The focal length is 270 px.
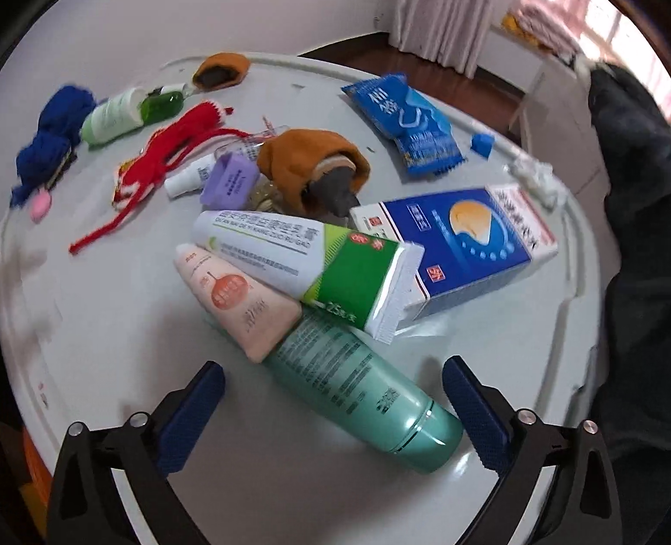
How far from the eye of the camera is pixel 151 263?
12.8cm

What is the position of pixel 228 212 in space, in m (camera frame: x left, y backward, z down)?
(0.051, -0.119, -0.029)

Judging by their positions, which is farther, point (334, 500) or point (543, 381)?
point (543, 381)

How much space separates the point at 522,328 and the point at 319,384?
0.122m

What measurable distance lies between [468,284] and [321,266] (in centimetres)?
6.0

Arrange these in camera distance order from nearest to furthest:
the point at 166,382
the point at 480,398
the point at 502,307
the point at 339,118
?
the point at 480,398 < the point at 166,382 < the point at 502,307 < the point at 339,118

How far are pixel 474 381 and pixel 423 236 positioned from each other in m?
0.062

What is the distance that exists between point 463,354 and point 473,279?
0.139ft

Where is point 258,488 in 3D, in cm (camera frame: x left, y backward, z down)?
(3.3, -8.4, 9.3)

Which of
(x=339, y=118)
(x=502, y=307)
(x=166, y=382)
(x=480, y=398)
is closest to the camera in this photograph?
(x=480, y=398)

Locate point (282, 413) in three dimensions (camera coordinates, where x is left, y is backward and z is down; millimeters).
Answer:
(23, -101, 60)

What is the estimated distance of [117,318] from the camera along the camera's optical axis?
0.364 ft

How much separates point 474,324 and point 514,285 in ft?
0.143

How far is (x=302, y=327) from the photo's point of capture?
0.093 meters

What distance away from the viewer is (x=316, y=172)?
0.382 ft

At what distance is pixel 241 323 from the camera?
0.093 m

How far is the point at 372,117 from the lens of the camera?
6.97 inches

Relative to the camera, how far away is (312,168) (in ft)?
0.381

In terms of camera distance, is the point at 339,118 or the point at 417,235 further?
the point at 339,118

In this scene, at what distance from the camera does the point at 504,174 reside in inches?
7.01

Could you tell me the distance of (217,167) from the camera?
0.411 feet

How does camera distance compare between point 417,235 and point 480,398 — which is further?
point 417,235

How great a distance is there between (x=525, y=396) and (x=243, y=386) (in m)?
0.147
